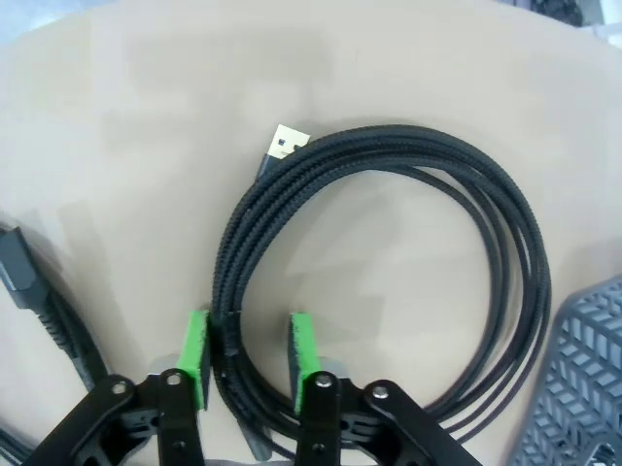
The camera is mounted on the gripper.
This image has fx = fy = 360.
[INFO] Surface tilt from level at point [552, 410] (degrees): 89 deg
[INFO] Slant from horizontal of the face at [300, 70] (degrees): 0 deg
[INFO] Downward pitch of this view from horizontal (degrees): 73 deg
